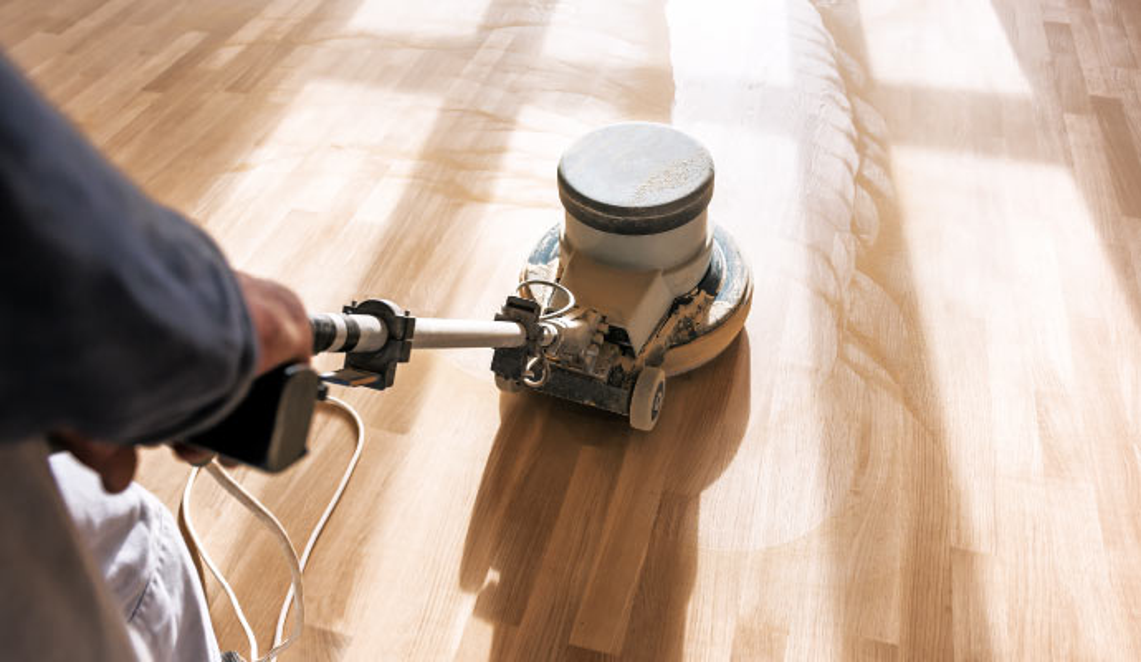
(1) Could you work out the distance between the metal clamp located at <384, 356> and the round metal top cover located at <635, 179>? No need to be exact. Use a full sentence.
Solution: A straight line from the metal clamp located at <384, 356> to the round metal top cover located at <635, 179> would be 2 ft long.
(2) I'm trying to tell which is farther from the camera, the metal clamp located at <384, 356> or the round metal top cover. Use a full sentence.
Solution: Out of the metal clamp located at <384, 356> and the round metal top cover, the one further from the camera is the round metal top cover.
